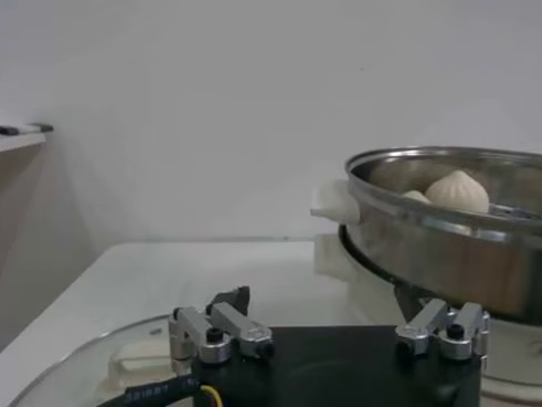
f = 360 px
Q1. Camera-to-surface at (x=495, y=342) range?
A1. ~24.4 centimeters

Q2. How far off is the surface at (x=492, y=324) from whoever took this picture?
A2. ~23.8 centimeters

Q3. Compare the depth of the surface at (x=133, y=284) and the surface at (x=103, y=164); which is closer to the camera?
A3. the surface at (x=133, y=284)

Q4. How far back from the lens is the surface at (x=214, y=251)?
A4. ~67.3 centimeters

